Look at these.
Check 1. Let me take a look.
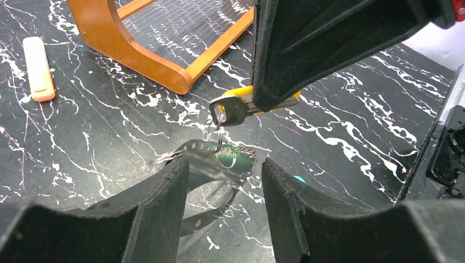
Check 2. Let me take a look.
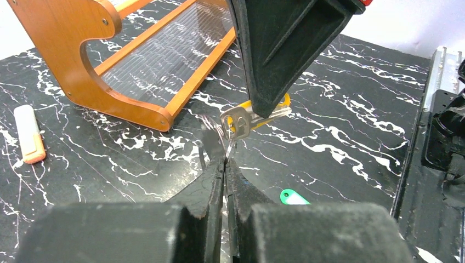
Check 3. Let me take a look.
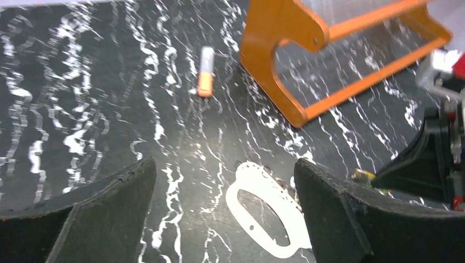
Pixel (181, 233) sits 0.316 m from the camera.
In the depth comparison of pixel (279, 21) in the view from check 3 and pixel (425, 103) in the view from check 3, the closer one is pixel (279, 21) in the view from check 3.
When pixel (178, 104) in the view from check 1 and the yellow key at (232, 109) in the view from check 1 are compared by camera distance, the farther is pixel (178, 104) in the view from check 1.
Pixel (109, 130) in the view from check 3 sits 0.374 m from the camera.
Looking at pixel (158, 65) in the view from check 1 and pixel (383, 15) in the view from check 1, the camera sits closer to pixel (383, 15) in the view from check 1.
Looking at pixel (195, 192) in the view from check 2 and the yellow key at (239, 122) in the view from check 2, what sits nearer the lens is pixel (195, 192) in the view from check 2.
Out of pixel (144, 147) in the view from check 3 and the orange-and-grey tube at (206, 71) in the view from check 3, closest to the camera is pixel (144, 147) in the view from check 3.
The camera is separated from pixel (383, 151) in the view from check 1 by 0.341 m.
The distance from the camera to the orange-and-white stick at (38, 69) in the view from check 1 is 0.301 m.
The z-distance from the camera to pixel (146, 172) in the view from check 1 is 0.264 m.
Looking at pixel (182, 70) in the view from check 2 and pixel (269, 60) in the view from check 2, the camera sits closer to pixel (269, 60) in the view from check 2.
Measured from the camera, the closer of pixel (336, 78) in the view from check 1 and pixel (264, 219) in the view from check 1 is pixel (264, 219) in the view from check 1.
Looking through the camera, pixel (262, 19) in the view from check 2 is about 0.137 m away.
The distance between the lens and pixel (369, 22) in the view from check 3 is 0.327 m.
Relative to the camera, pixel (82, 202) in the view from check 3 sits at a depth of 0.077 m.
